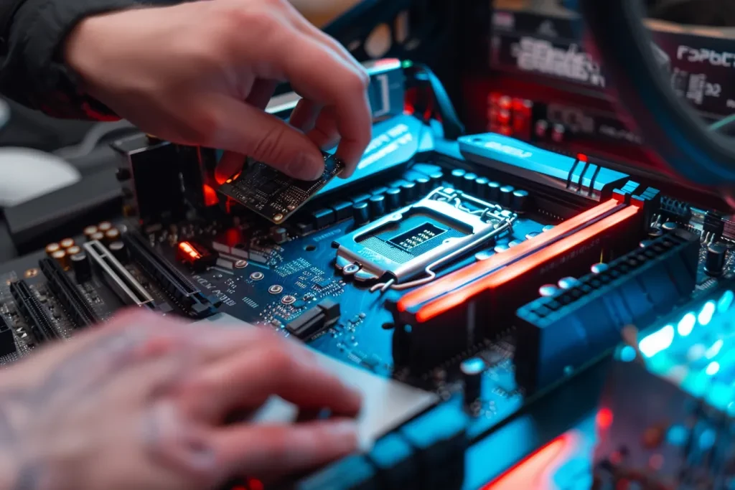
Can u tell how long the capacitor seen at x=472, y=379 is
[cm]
1.0 cm.
